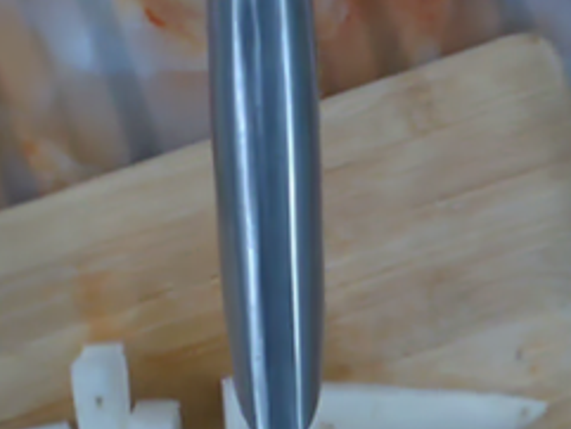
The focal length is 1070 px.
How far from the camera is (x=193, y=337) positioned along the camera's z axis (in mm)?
322

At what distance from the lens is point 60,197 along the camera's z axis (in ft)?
1.058

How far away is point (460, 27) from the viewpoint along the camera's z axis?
1.113 feet

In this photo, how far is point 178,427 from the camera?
12.13 inches

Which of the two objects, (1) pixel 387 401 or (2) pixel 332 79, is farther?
(2) pixel 332 79

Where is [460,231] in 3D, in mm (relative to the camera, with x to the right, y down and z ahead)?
(51, 3, 321)

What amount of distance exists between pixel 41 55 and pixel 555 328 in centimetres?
17.5

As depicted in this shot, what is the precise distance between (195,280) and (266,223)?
0.179 meters

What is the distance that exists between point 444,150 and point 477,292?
1.68 inches

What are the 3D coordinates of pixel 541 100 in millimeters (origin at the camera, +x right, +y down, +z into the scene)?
(74, -34, 321)

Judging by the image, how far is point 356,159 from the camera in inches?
12.64

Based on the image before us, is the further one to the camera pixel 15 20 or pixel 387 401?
pixel 15 20

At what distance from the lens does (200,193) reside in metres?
0.322

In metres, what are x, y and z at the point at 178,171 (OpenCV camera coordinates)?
(-0.031, -0.014, 0.322)

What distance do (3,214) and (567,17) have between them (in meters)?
0.180

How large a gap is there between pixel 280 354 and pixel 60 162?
20.5 cm

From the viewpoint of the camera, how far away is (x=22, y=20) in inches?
13.34

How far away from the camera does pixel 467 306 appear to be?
1.054ft

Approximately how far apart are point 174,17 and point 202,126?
34 millimetres

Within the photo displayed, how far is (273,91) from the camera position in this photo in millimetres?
142
